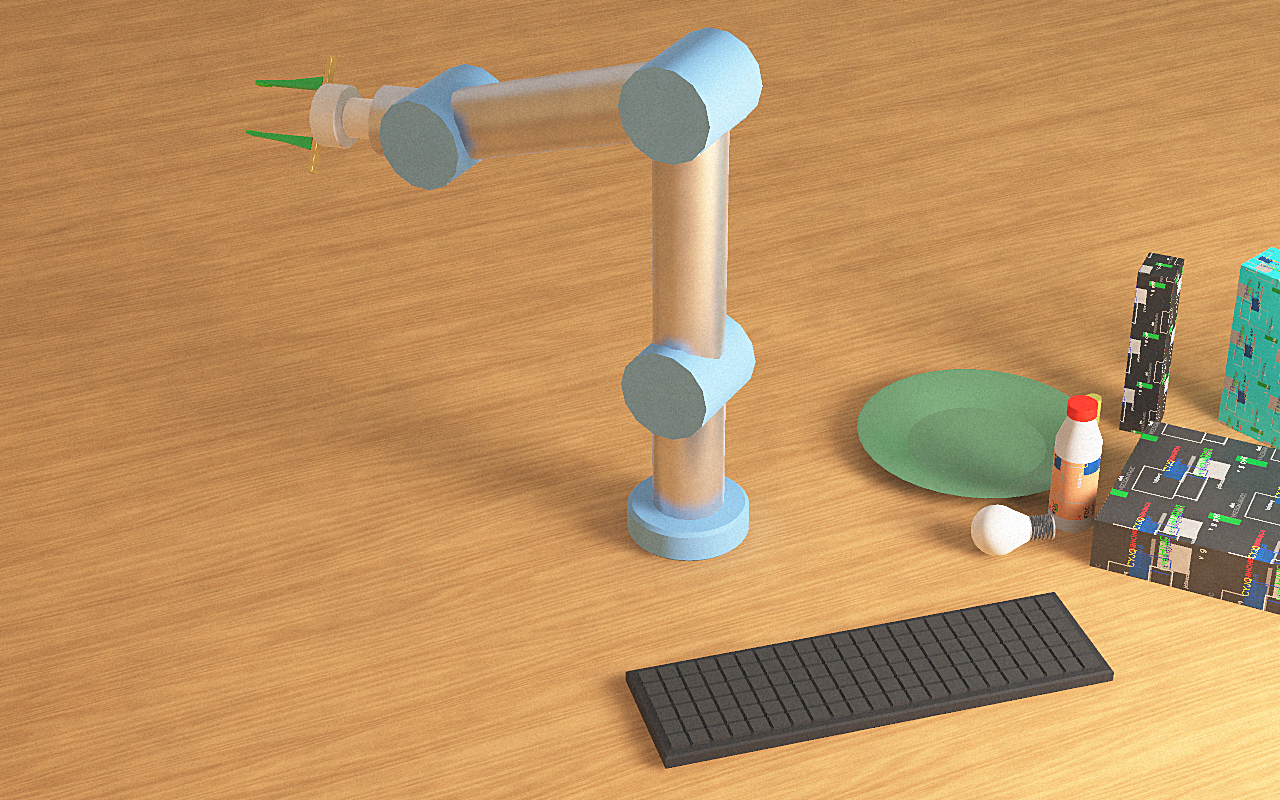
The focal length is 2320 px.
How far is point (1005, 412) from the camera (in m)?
2.553
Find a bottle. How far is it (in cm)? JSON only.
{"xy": [1076, 466], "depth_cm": 232.3}
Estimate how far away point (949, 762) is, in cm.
206.5
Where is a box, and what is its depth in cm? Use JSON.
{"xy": [1151, 341], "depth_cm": 245.8}
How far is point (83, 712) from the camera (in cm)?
213.4
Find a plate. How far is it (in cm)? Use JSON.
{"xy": [966, 432], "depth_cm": 251.9}
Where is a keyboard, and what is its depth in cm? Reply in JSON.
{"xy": [863, 678], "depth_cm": 214.0}
